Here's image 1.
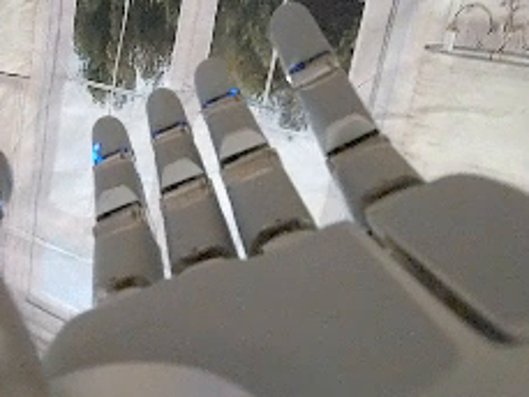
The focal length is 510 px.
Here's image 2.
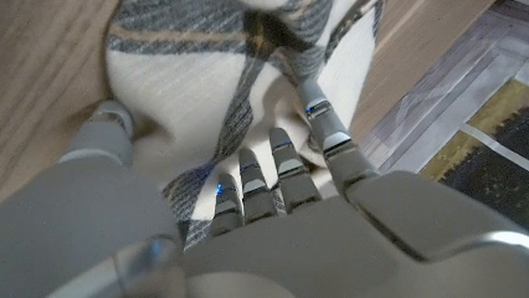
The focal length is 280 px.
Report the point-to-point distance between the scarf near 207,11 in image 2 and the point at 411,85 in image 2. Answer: 405 millimetres
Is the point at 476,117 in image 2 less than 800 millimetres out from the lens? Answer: yes
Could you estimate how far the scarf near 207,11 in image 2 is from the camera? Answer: 113 millimetres
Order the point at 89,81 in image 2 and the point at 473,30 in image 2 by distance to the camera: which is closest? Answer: the point at 89,81 in image 2
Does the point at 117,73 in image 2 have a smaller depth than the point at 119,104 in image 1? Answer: yes
